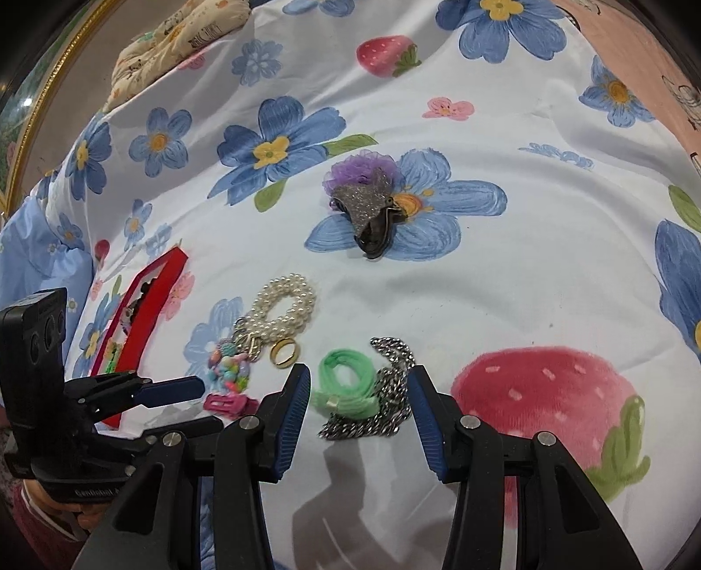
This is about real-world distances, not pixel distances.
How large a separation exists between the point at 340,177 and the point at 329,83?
1.003 feet

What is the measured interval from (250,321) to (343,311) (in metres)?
0.086

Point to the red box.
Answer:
(143, 325)

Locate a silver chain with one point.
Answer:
(376, 422)

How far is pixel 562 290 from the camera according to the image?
0.432 feet

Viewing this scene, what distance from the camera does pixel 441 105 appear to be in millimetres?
343

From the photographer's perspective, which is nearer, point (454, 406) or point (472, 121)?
point (454, 406)

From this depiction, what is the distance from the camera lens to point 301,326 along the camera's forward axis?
0.192 metres

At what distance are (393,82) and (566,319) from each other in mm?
466

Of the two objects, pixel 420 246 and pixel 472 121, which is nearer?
pixel 420 246

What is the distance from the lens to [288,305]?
8.28 inches

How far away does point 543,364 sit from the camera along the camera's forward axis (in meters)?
0.110

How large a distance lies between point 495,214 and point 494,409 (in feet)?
0.483

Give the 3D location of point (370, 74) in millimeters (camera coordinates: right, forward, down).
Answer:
(33, 381, -382)

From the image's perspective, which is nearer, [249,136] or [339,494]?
[339,494]

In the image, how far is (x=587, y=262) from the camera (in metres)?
0.134

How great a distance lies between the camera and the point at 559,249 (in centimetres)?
14.8

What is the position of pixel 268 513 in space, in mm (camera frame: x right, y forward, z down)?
(-47, 106, 126)

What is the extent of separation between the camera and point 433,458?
0.071 m
